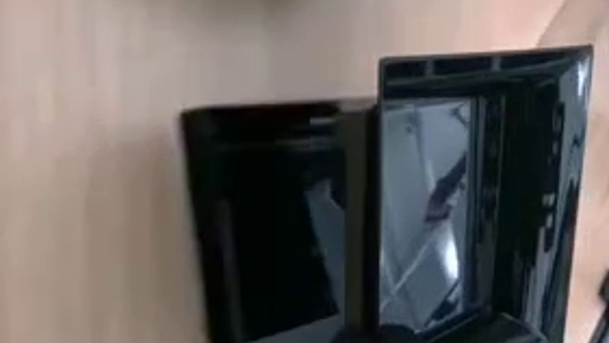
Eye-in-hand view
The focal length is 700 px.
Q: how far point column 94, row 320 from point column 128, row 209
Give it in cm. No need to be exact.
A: It comes to 2 cm.
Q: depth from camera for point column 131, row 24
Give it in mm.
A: The camera is 139 mm from point column 131, row 24.
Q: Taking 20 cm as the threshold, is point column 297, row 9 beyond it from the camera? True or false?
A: false
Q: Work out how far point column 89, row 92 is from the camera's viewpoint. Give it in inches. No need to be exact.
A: Estimated at 5 in.
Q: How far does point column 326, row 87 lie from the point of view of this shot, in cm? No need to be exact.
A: That's 17 cm.
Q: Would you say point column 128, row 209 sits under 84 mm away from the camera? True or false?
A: false
